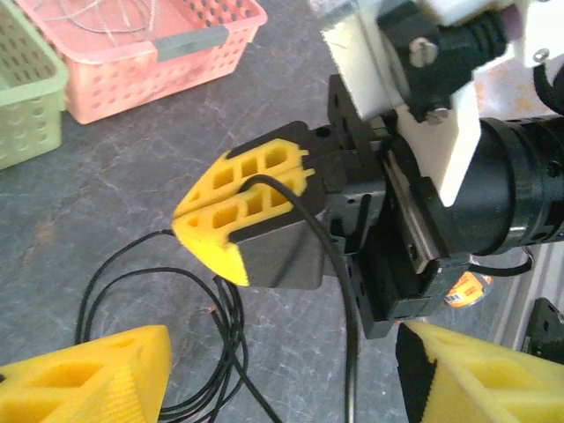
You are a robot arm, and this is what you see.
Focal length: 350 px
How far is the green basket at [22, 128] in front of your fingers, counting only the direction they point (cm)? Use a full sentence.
Moving straight along its axis, the tool tip reaches the level of the green basket at [22, 128] after 16.7cm.
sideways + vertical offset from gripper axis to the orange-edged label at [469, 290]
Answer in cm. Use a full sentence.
To line the gripper up with the orange-edged label at [469, 290] in its own frame, it should move 19.1cm to the right and 15.2cm down.
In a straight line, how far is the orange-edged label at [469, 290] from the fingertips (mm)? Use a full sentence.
From the end effector fingertips to the orange-edged label at [469, 290] it is 325mm.
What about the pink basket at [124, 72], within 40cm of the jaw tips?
Yes
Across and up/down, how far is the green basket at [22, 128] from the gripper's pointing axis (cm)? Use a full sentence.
The sideways and vertical offset from the gripper's axis to the green basket at [22, 128] is 18.0cm to the left and 2.1cm up.
